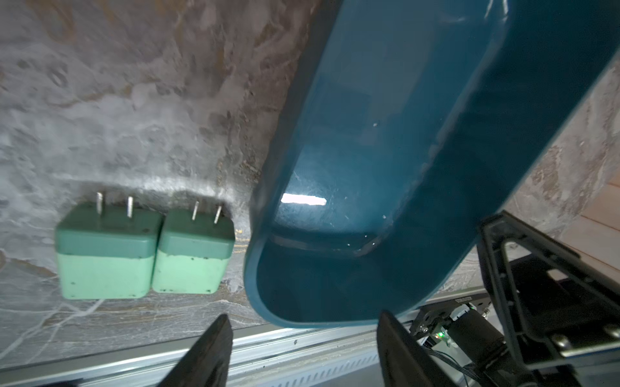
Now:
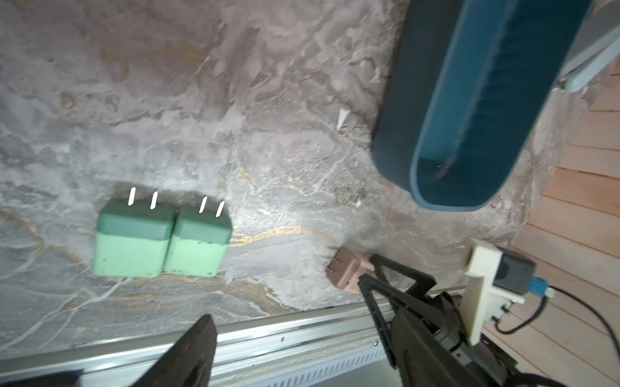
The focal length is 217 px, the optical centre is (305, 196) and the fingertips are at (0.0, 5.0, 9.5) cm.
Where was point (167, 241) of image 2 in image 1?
[151, 258]
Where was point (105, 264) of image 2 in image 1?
[74, 288]
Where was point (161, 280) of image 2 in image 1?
[153, 293]
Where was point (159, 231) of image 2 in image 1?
[139, 248]
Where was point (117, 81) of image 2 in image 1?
[60, 40]
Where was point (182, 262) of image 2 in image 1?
[173, 280]
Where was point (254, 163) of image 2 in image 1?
[262, 154]
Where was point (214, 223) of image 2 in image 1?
[210, 235]
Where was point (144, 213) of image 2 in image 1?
[118, 226]
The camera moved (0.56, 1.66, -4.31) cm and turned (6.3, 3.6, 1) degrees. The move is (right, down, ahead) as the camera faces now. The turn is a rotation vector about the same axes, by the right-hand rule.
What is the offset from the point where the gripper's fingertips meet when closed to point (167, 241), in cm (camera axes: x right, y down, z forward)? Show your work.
In image 1: (151, 258)
Lens distortion: small
With the camera's turn undone = (151, 258) rotated by (-6.3, -3.6, -1) degrees = (124, 292)
Shift in y = 292 - 241 = 51 px
Pixels from centre = 292 - 196 = 96 px
Depth = (focal length * move down - pixels from centre * move ahead) / shift = (217 * 1.66 - 96 * (-4.31)) / 51 = (360.22 - (-413.76)) / 51 = 773.98 / 51 = 15.2 cm
Right of the camera ≈ -9.7 cm
Down from the camera ≈ 3.0 cm
From the fingertips = (right, down, depth) - fingertips = (-9.7, 3.0, 15.2) - (0.0, 5.0, 9.5) = (-9.7, -2.0, 5.7) cm
If I closed now, would that point be between the fingertips? no
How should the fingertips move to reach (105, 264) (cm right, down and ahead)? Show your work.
In image 1: (74, 288)
Lens distortion: small
With the camera's turn undone = (74, 288) rotated by (-6.3, -3.6, -1) degrees = (29, 331)
Shift in x = 29 - 105 = -76 px
Pixels from centre = 29 - 305 = -276 px
Depth = (focal length * move right - pixels from centre * move ahead) / shift = (217 * 0.56 - (-276) * (-4.31)) / (-76) = (121.52 - 1189.56) / (-76) = -1068.04 / (-76) = 14.1 cm
Right of the camera ≈ -13.0 cm
Down from the camera ≈ 4.2 cm
From the fingertips = (right, down, depth) - fingertips = (-13.0, 4.2, 14.1) - (0.0, 5.0, 9.5) = (-13.0, -0.8, 4.6) cm
If I closed now, would that point be between the fingertips? no
